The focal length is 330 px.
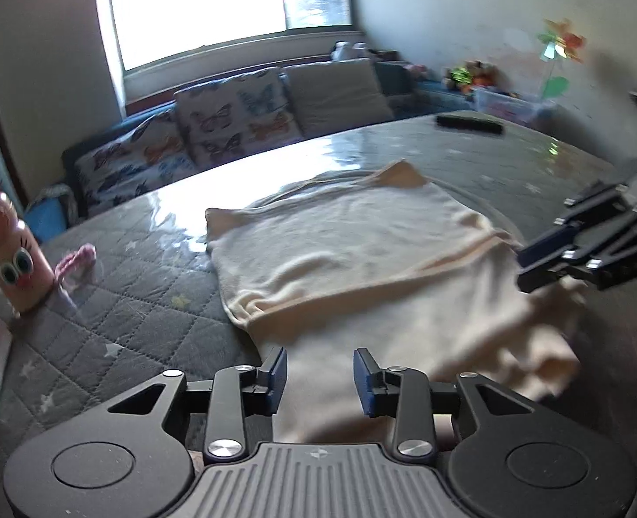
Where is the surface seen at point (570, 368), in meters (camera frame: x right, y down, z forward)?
(0.158, 0.066, 0.149)

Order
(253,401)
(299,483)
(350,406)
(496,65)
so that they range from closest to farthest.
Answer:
(299,483), (253,401), (350,406), (496,65)

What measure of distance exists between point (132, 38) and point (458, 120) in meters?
2.53

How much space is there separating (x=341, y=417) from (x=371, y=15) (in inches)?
121.17

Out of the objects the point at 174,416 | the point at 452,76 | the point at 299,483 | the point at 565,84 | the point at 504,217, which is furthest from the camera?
the point at 452,76

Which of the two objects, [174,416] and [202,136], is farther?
[202,136]

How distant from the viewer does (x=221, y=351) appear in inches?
9.02

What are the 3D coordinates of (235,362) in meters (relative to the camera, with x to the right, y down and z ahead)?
(-0.059, 0.073, 0.220)

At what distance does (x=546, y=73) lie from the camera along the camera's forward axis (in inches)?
44.82

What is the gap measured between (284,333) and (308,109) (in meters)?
1.81

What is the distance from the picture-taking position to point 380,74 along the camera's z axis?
1.92 metres

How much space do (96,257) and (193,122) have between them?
143.1cm

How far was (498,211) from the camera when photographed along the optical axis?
1.124 ft

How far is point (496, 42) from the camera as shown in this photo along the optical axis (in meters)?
1.42

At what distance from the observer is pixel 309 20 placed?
7.592 ft

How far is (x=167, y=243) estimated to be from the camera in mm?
368

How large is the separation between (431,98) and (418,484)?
2.29 m

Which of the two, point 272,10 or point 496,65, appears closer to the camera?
point 496,65

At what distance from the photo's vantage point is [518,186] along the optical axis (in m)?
0.39

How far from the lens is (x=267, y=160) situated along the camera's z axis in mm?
558

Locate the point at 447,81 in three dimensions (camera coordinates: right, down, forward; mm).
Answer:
(812, -1145, 1739)

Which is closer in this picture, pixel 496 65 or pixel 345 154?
pixel 345 154

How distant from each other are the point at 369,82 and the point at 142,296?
2.00 metres
